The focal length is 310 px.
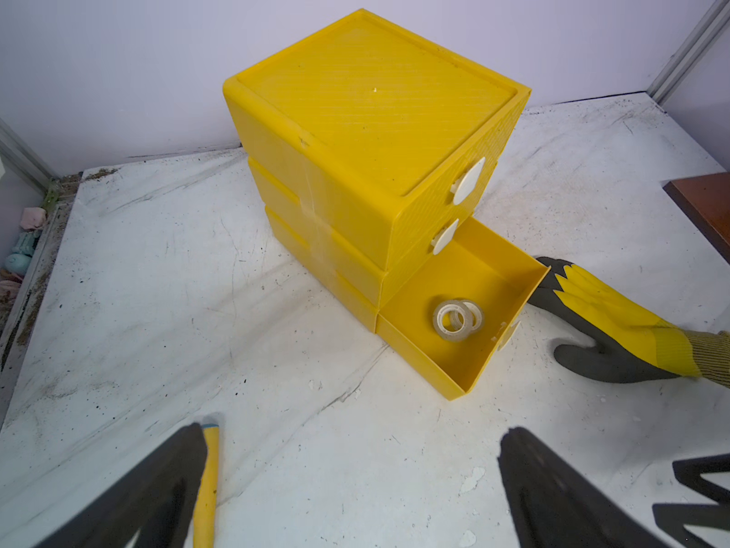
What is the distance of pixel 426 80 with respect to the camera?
27.5cm

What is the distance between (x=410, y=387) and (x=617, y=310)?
0.281 meters

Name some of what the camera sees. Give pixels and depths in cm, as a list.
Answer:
- pulled-out bottom drawer [423,363]: 34.0 cm

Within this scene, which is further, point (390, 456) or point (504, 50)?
point (504, 50)

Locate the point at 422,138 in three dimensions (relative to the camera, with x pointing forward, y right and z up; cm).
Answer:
(24.0, 4.4, 9.9)

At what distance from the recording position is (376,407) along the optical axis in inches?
14.06

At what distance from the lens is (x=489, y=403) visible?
36.3 cm

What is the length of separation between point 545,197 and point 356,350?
1.295 ft

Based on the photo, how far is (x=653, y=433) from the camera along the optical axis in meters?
0.354

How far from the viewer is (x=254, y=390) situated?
361 millimetres

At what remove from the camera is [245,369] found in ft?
1.224

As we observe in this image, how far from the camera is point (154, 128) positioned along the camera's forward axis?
50.7cm

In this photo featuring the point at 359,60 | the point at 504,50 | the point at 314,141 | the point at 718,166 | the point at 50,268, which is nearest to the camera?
the point at 314,141

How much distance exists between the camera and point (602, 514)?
0.218ft

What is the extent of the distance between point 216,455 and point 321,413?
11.3cm

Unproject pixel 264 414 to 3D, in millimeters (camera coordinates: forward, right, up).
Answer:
(350, -115, -149)

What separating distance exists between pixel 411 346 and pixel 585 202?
1.318 feet

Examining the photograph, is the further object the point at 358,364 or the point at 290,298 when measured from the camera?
the point at 290,298
